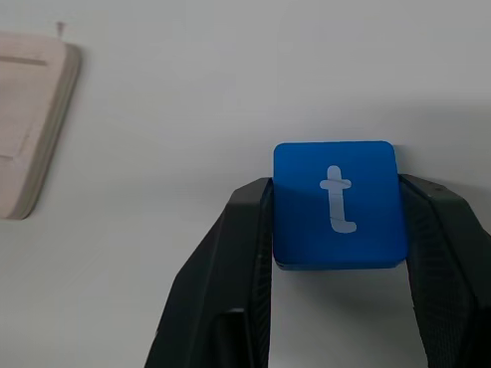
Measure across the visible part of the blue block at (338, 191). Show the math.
Physical size ≈ 3.1 cm
Edge pixels: (337, 143), (340, 268)
Size in the image = √((340 − 337)² + (268 − 143)²) = 125 px
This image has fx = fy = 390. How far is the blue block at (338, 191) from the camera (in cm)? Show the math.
Depth = focal length × physical size / size in the image = 390 × 3.1 / 125 = 9.7 cm
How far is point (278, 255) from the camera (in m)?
0.091
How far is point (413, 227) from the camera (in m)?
0.085
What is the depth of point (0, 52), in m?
0.142
